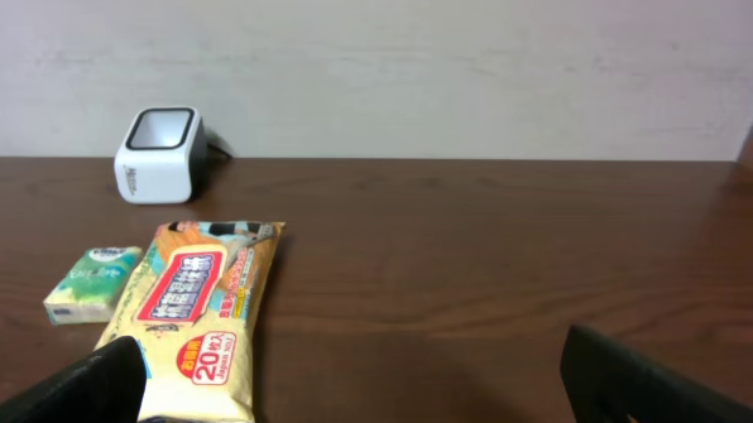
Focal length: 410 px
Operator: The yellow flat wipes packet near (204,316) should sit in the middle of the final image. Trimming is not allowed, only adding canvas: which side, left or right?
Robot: left
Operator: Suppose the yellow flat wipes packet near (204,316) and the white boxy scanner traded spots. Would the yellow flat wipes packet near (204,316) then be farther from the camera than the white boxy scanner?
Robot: yes
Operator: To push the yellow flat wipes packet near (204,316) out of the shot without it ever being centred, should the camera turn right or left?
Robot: right
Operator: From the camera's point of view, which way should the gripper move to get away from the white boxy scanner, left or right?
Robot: right
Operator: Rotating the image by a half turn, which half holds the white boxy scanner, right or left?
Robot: right
